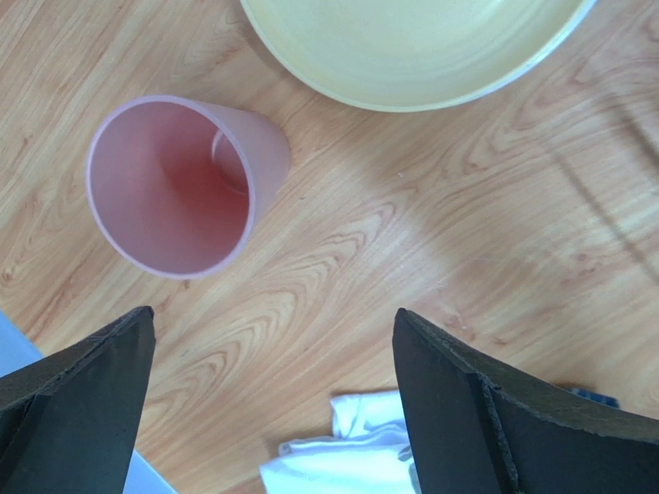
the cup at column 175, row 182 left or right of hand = left
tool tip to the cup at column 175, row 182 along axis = 14.8cm
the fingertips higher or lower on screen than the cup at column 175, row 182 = lower
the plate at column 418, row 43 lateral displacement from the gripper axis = 8.2cm right
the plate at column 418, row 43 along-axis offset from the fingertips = 19.6cm
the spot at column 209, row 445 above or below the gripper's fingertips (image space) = below
